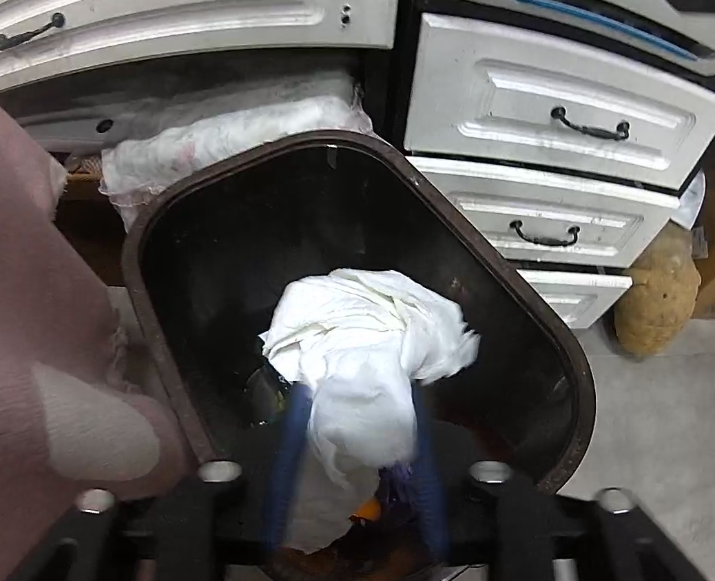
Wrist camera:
What's the distance from my viewpoint to point (x=167, y=88)? 52.2 centimeters
What's the distance from my viewpoint to point (x=477, y=201)? 52.0 centimeters
What's the distance from my viewpoint to point (x=160, y=455)? 16.0 centimeters
What's the distance from my viewpoint to point (x=440, y=32)? 34.1 centimeters
What's the distance from my viewpoint to point (x=475, y=531)? 6.7 centimeters
What's the distance from my viewpoint to point (x=594, y=409)? 20.0 centimeters
